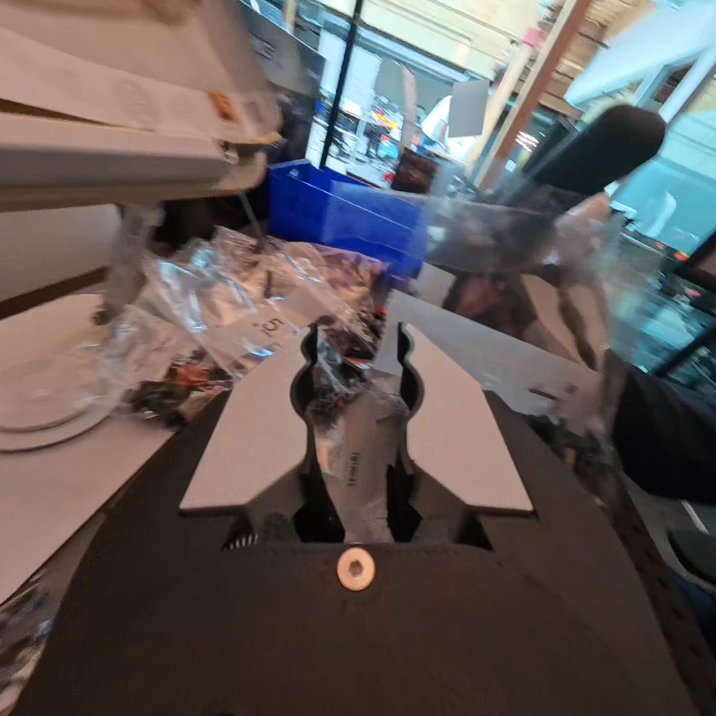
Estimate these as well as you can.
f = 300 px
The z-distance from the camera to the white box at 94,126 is 4.6 inches.
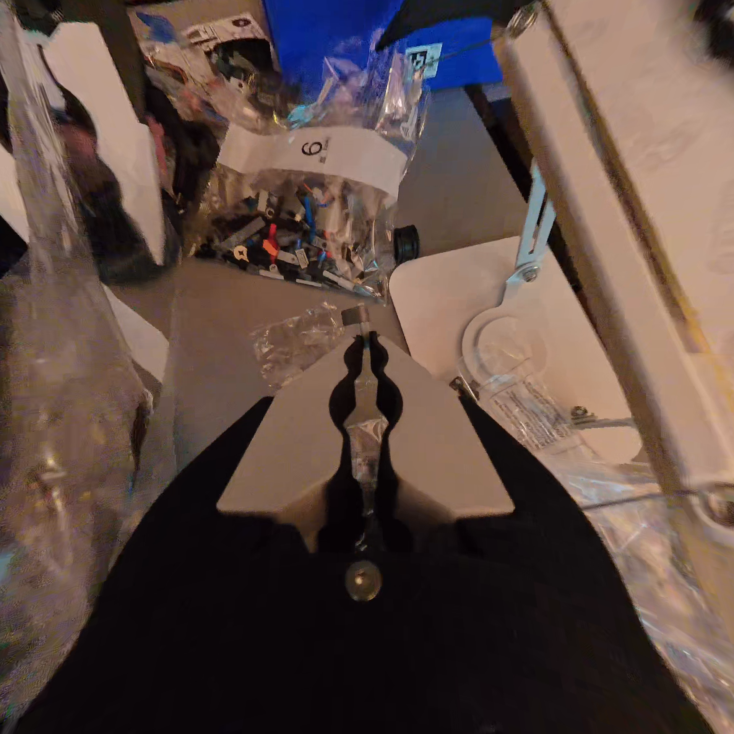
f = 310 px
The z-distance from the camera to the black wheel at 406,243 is 11.0 inches.
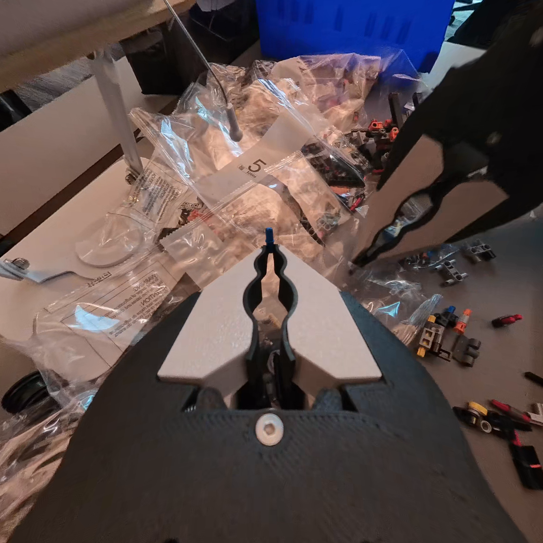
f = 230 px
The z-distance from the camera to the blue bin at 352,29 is 13.2 inches.
